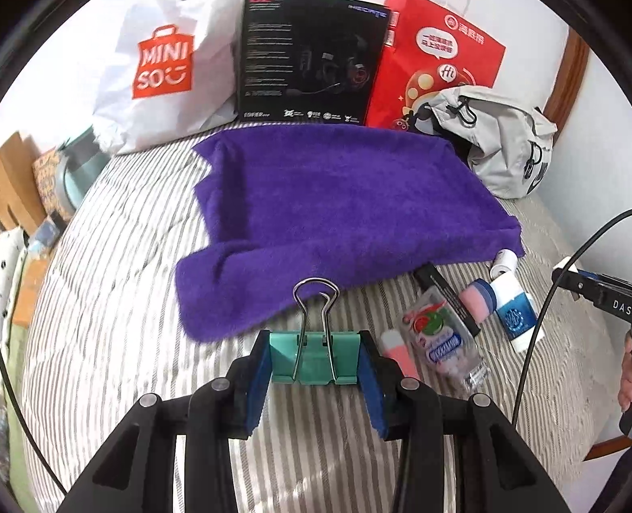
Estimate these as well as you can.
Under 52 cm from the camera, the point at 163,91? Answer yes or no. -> yes
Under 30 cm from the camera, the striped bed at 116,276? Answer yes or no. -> yes
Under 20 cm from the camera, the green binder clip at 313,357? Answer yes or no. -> yes
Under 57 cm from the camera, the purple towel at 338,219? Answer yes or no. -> yes
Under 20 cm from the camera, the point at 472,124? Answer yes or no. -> no
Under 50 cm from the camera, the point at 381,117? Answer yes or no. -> yes
